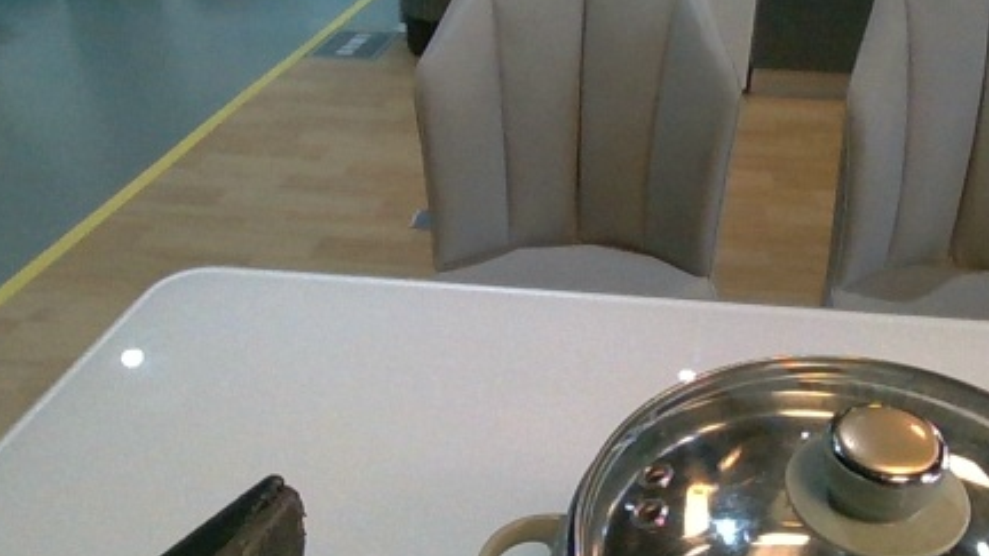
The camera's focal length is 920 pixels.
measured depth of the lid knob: 0.325m
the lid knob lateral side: Right
